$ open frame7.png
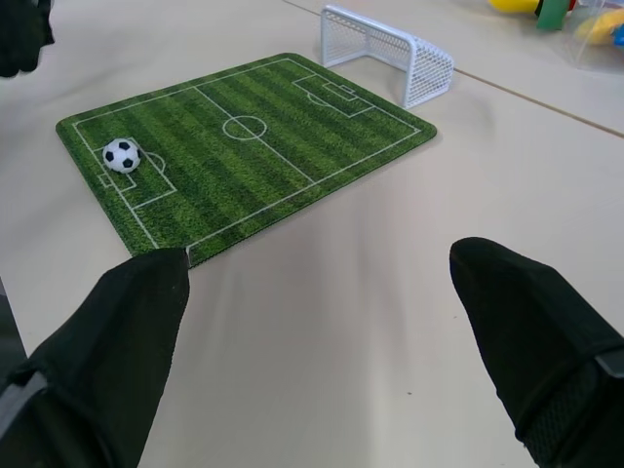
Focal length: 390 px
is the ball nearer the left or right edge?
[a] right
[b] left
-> b
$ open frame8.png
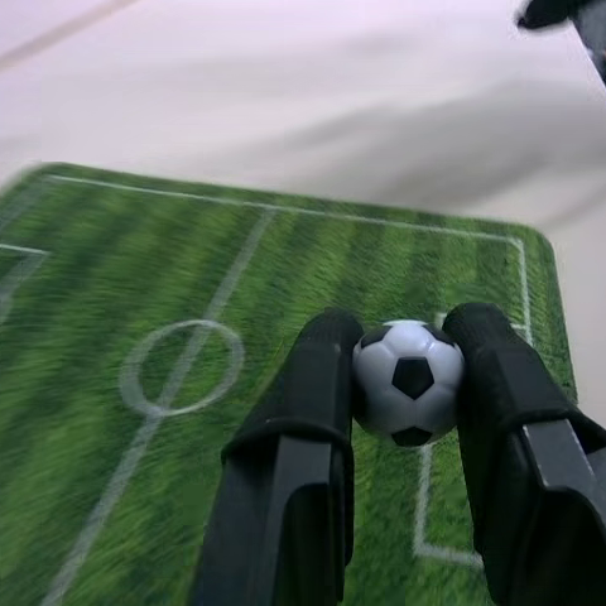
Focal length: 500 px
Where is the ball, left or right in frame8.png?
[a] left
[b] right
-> b
